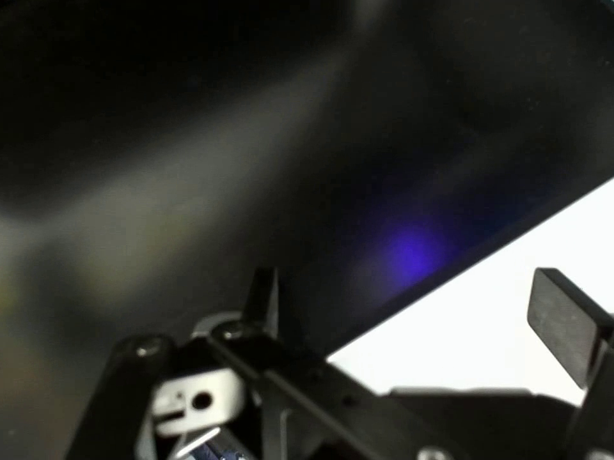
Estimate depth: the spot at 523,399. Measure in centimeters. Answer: Roughly 9.3 centimeters.
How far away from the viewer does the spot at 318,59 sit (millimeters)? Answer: I'd say 193 millimeters.
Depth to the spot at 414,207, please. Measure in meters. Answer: Roughly 0.171 meters.
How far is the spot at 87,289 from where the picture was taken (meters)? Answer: About 0.175 meters from the camera.
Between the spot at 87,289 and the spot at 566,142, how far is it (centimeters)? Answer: My estimate is 18.6 centimeters.
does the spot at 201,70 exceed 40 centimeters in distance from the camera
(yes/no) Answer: No.
